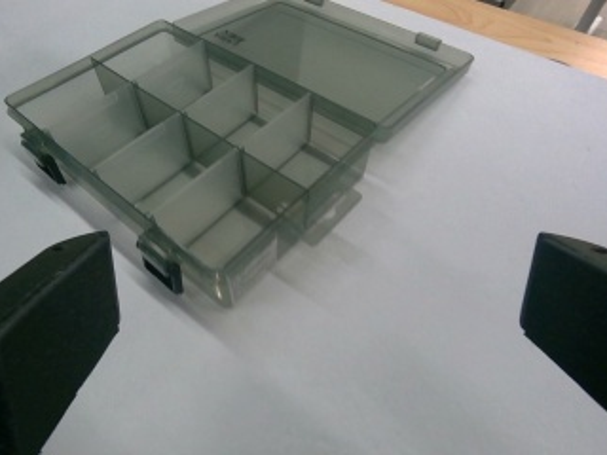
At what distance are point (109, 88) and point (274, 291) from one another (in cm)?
19.2

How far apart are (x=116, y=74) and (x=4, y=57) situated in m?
0.168

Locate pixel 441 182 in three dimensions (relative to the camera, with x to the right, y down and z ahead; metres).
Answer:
(0.087, -0.028, 0.267)

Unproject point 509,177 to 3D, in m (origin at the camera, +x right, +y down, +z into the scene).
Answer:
(0.131, -0.032, 0.271)

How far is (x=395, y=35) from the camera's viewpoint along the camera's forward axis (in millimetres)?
368

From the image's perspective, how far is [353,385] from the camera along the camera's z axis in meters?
0.192

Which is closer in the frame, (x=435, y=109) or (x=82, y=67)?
(x=82, y=67)

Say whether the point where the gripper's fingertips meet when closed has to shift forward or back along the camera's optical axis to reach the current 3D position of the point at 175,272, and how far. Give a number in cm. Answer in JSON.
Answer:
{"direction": "forward", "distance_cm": 8.4}

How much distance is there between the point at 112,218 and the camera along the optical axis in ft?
0.801

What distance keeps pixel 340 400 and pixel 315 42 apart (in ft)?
0.970

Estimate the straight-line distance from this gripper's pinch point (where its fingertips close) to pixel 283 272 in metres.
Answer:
0.115

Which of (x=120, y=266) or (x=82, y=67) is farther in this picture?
(x=82, y=67)

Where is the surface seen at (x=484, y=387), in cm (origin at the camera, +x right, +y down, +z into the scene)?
(8.3, 7.4, 19.3)

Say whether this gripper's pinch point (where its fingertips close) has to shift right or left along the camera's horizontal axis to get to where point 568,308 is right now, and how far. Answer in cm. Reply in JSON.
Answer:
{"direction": "right", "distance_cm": 5.0}

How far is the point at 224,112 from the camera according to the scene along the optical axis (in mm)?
272

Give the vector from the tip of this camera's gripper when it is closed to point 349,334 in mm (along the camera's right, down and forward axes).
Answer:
(21, 47, 94)

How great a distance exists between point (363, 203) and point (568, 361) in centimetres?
17.7

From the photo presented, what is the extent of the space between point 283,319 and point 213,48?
0.198 metres

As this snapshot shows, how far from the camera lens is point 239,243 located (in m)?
0.234

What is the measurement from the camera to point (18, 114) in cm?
23.8

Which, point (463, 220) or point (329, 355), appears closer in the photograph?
point (329, 355)

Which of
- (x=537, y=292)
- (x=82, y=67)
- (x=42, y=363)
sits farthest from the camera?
(x=82, y=67)

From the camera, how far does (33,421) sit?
6.1cm

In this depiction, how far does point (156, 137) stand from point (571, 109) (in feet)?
0.963

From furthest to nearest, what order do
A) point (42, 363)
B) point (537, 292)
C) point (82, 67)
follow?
point (82, 67), point (537, 292), point (42, 363)

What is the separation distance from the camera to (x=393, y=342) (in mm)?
205

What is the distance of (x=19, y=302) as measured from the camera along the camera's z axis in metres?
0.060
